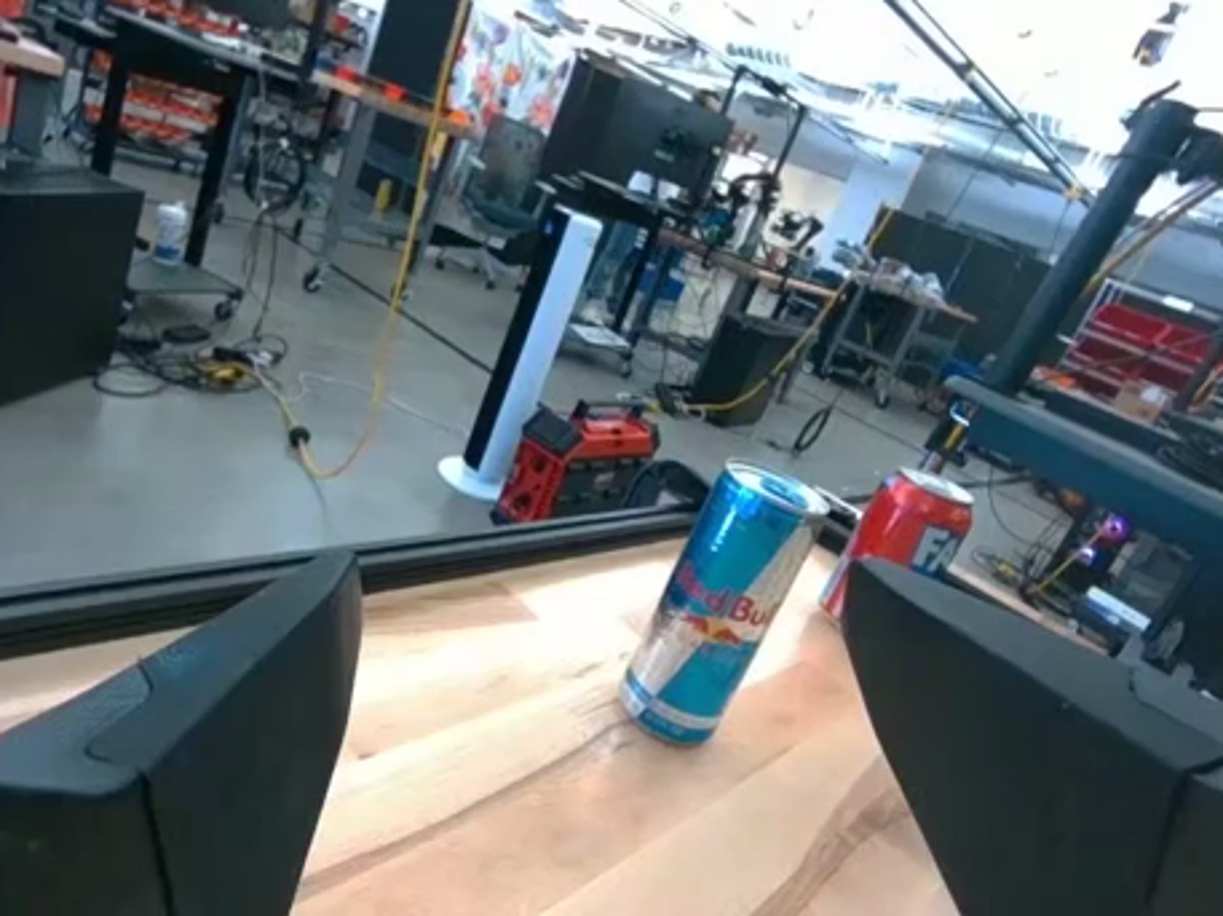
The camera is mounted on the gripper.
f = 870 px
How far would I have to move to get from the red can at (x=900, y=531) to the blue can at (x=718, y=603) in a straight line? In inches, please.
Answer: 9.8
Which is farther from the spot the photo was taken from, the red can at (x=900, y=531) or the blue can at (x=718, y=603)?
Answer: red can
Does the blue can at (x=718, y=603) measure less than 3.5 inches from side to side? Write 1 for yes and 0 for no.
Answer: 1
